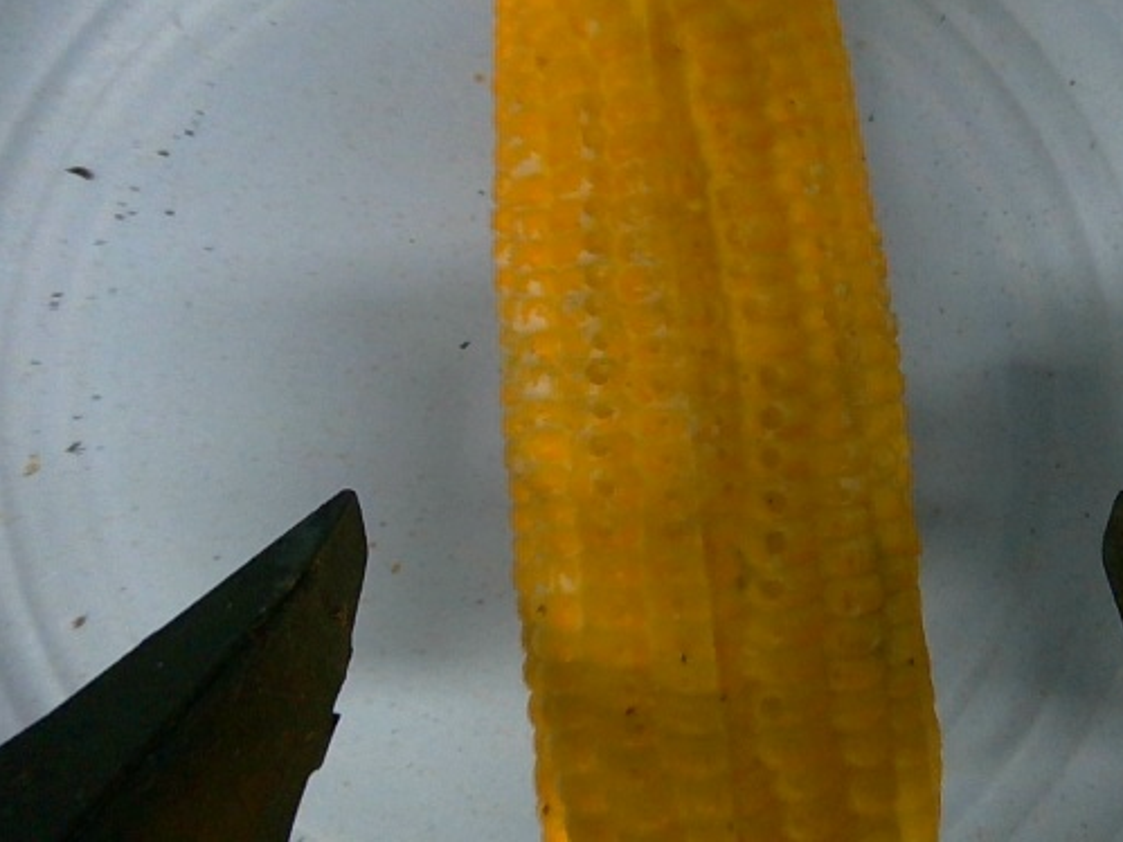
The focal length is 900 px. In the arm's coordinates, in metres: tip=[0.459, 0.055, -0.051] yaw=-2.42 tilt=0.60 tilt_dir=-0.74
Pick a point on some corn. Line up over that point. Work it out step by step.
Corn: pixel (730, 685)
Going straight down, the gripper lands at: (715, 513)
Offset right in the image ≈ 0.002 m
Offset up in the image ≈ -0.016 m
Image right, in the arm's axes = (cos(yaw), sin(yaw)) = (cos(-2.42), sin(-2.42)) = (-0.751, -0.661)
Image up, in the arm's axes = (-sin(yaw), cos(yaw)) = (0.661, -0.751)
Move = offset right * image right + offset up * image up = 0.002 * (-0.751, -0.661) + (-0.016) * (0.661, -0.751) = (-0.012, 0.011) m
New position = tip + move = (0.459, 0.055) + (-0.012, 0.011) = (0.447, 0.066) m
Distance to move = sqrt((-0.012)^2 + 0.011^2) = 0.016 m
Lined up to begin with (within 0.02 m)? 0.016 < 0.02, so yes
